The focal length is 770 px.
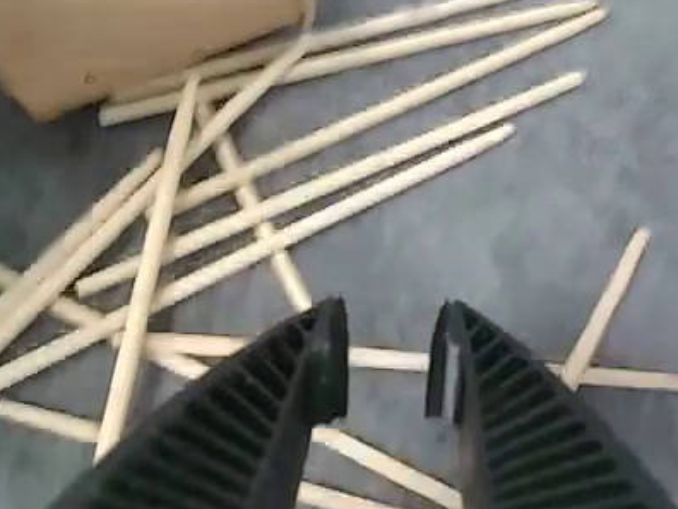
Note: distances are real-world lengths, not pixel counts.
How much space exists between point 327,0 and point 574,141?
10.6cm

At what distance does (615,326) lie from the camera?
0.264 m

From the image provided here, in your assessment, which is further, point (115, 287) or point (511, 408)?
point (115, 287)

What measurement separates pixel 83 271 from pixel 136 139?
0.045m

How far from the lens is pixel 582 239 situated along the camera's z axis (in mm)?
271

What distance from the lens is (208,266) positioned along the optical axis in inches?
9.68

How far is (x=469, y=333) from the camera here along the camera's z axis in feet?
0.406

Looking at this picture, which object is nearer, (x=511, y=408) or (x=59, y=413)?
(x=511, y=408)

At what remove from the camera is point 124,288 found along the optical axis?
0.791ft

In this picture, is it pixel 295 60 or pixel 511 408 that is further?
pixel 295 60

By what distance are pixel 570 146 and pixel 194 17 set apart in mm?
143

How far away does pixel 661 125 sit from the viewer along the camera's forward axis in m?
0.290

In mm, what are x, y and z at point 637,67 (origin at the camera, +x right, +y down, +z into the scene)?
(119, -74, 296)

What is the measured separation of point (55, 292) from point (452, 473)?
0.130 m

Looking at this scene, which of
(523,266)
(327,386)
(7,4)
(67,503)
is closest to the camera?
(67,503)

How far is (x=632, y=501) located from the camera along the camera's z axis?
8.7 centimetres

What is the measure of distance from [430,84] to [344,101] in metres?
0.032

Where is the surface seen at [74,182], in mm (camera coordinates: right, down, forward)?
(-81, -23, 247)

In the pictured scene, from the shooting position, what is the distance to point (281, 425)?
105mm

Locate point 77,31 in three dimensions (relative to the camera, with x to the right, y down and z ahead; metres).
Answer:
(-0.071, -0.061, 0.216)

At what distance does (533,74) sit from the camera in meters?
0.287

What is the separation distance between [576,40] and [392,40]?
7.6 centimetres

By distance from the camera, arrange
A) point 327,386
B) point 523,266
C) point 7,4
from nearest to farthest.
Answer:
point 327,386, point 7,4, point 523,266
